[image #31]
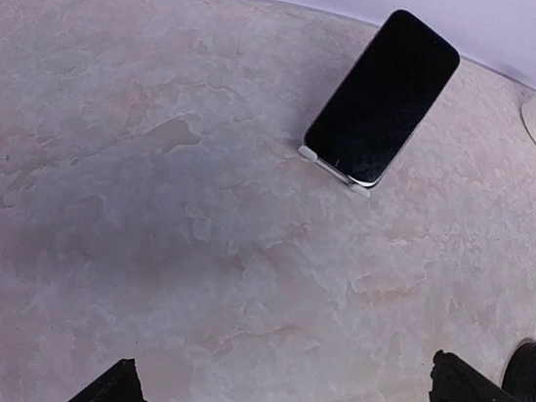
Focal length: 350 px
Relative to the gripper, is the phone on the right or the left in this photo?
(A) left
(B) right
(B)
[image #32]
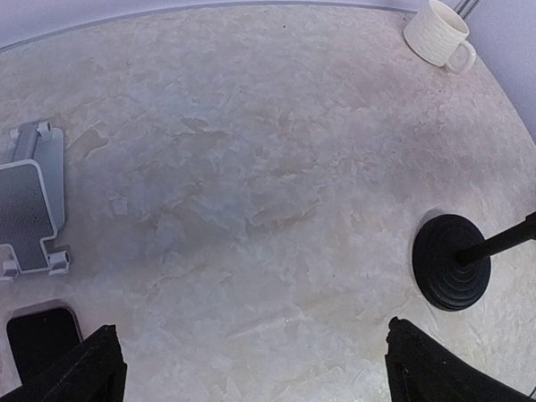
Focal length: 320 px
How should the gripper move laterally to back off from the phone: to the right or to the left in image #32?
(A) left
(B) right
(B)
